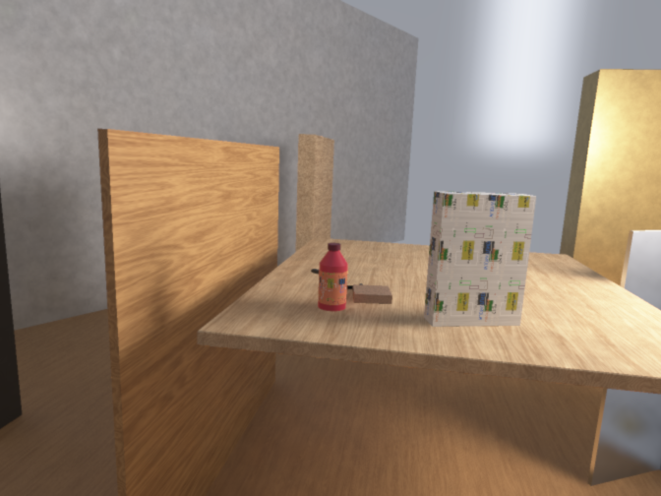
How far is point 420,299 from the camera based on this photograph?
1.16 metres

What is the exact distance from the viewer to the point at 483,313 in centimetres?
98.0

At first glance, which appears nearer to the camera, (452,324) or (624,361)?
(624,361)

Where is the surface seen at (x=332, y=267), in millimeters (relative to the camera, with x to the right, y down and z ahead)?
(6, 43, 1025)

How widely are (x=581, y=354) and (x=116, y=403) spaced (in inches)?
36.15

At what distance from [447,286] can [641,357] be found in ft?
1.22

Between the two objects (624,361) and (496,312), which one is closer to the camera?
(624,361)

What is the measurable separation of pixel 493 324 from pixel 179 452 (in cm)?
87.0

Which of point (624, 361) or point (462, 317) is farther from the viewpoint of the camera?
point (462, 317)

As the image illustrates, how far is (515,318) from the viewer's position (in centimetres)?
99.2

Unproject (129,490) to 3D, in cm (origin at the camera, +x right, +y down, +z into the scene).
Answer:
(-43.3, 52.3, 99.9)

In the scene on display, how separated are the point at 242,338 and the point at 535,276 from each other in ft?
3.27

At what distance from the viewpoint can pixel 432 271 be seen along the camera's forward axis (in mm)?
976

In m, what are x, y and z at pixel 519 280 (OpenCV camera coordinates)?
(0.401, 0.070, 0.976)

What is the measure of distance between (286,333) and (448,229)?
38.3 cm

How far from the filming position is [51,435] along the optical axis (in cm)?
168.8

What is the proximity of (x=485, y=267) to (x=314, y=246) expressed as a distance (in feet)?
3.01

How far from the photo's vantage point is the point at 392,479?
59.80 inches

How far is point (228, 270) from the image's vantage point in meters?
1.48

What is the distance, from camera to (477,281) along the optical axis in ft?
3.16

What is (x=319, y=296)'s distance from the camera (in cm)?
105.8
